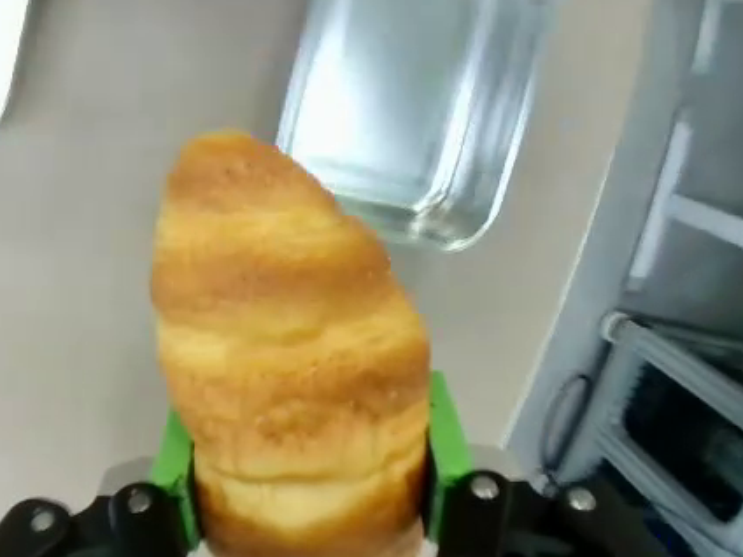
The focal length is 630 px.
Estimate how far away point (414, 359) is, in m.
0.12
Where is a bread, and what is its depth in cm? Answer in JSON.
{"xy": [291, 338], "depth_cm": 10.9}
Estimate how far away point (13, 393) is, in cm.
38.5
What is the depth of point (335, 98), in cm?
36.1
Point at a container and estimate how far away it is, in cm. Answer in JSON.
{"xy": [409, 93], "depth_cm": 36.6}
